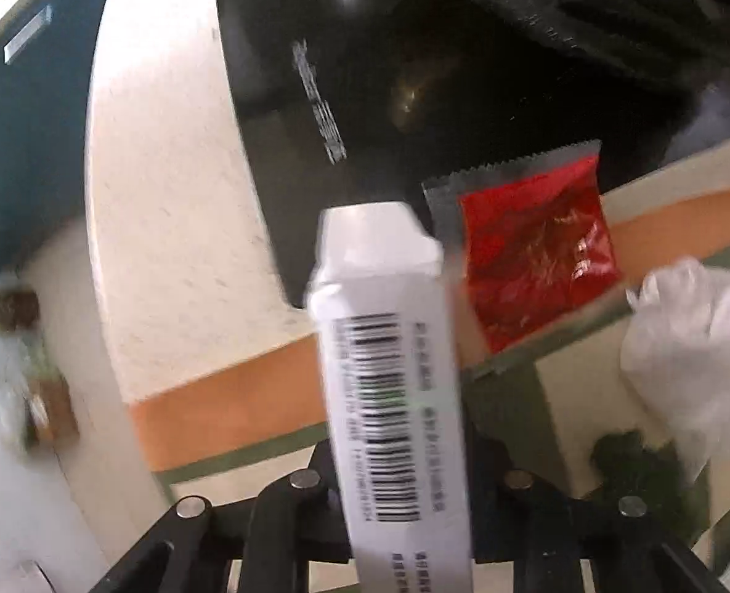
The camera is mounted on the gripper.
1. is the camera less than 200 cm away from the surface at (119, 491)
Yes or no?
yes
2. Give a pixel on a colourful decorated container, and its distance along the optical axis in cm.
no colourful decorated container in view
